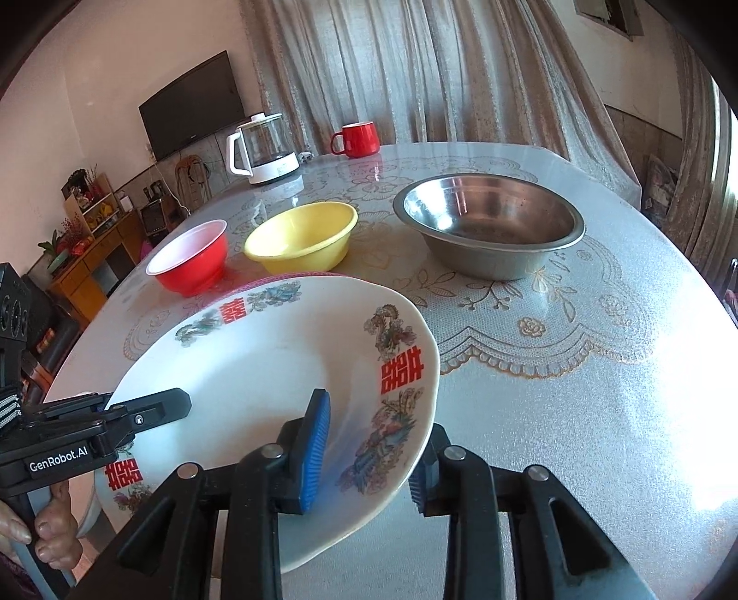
Q1. Between the spot at (145, 468) and the table at (576, 369), what's closest to the camera?
A1. Comparing how far the spot at (145, 468) and the table at (576, 369) are from the camera, the nearer is the spot at (145, 468).

Q2. Between the spot at (336, 98) and the spot at (189, 174), what's closest to the camera?
A2. Comparing how far the spot at (336, 98) and the spot at (189, 174) are from the camera, the nearer is the spot at (336, 98).

Q3. Between the spot at (135, 223) and the spot at (310, 82), what's closest to the camera?
A3. Comparing how far the spot at (135, 223) and the spot at (310, 82) are from the camera, the nearer is the spot at (310, 82).

Q4. I'm wondering how far the table at (576, 369) is from the spot at (310, 82). In inches, please.
A4. A straight line from the spot at (310, 82) to the table at (576, 369) would be 77.2 inches long.

